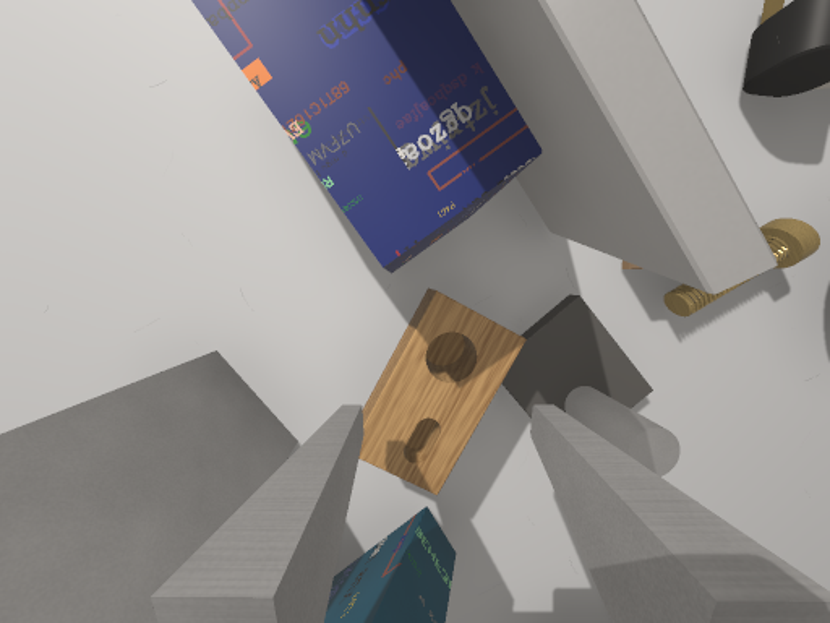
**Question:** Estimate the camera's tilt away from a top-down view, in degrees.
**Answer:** 7

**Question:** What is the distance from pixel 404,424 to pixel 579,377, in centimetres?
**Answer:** 10.2

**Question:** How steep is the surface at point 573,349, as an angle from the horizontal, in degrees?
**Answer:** 0

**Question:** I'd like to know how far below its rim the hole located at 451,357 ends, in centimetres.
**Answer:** 2.7

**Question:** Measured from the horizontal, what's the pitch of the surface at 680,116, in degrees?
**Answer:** 21

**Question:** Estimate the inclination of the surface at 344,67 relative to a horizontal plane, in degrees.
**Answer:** 0

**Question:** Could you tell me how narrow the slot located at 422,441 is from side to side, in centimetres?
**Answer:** 1.1

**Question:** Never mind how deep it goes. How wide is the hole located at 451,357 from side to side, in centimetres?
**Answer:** 2.2

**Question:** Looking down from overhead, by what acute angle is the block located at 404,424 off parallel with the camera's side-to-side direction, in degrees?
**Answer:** 62

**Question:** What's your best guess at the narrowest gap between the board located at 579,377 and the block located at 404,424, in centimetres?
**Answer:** 0.5

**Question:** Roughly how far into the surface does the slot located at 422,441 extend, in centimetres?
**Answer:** 1.2

